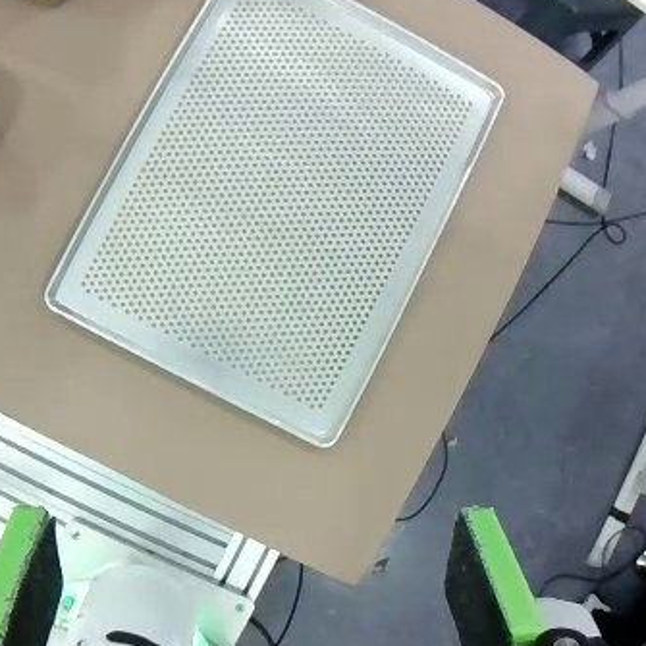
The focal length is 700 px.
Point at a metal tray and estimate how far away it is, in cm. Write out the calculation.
Location: (280, 199)
Edges: (137, 121), (422, 271)
Size in pixels = sqrt((422 - 137)^2 + (271 - 121)^2) = 322 px
True size: about 30.9 cm
Distance = focal length * true size / size in pixels = 700 * 30.9 / 322 = 67.2 cm
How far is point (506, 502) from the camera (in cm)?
162.4
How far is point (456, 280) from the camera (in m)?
0.665
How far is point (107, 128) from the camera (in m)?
0.639
